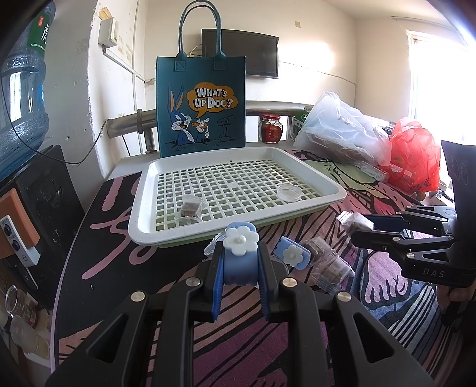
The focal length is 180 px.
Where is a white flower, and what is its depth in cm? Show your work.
Position in the image: (242, 241)
Edges: (223, 245), (258, 237)
Size in the image = √((258 − 223)² + (245 − 237)²) = 36 px
Physical size ≈ 2.3 cm
Depth = focal length × physical size / size in the image = 180 × 2.3 / 36 = 11.5 cm
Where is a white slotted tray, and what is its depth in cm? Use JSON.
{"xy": [238, 182], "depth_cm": 33.3}
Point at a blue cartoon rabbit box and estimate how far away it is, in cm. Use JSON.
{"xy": [200, 93], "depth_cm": 44.1}
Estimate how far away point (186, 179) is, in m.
0.342
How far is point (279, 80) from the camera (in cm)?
154.3
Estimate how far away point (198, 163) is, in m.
0.391
